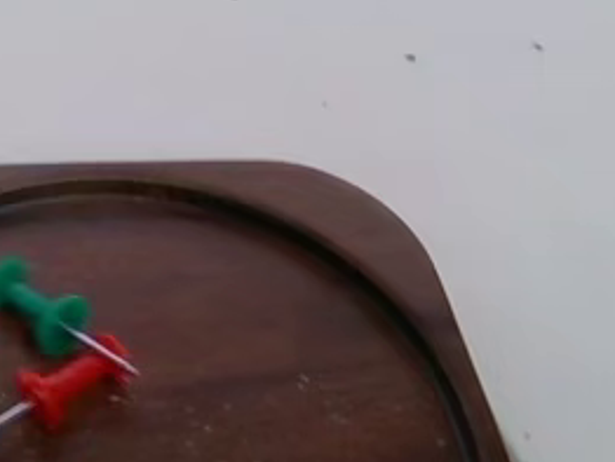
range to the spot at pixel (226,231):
5 in
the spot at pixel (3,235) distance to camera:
5 in
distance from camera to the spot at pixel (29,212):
5 in
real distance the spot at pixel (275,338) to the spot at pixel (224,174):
1 in
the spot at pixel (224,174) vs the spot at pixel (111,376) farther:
The spot at pixel (224,174)
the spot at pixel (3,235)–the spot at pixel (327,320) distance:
2 in
